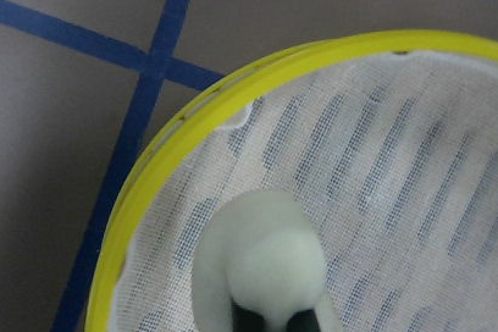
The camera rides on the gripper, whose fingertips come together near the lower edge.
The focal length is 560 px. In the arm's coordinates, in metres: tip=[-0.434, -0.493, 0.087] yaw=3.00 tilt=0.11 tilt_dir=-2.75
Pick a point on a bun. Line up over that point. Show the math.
Bun: pixel (266, 258)
Spot straight below the gripper: (235, 247)
Gap right in the picture ≈ -0.003 m
Gap up in the picture ≈ 0.024 m
Picture right, in the arm's axes = (cos(yaw), sin(yaw)) = (cos(3.00), sin(3.00)) = (-0.990, 0.141)
Picture up, in the arm's axes = (-sin(yaw), cos(yaw)) = (-0.141, -0.990)
Move = gap right × picture right + gap up × picture up = -0.003 × (-0.990, 0.141) + 0.024 × (-0.141, -0.990) = (0.000, -0.024) m
Goal = tip + move = (-0.434, -0.493) + (0.000, -0.024) = (-0.434, -0.517) m
Length of the move = √(0.000² + (-0.024)²) = 0.024 m
Lined up before the move (within 0.02 m)? 0.024 ≥ 0.02, so no
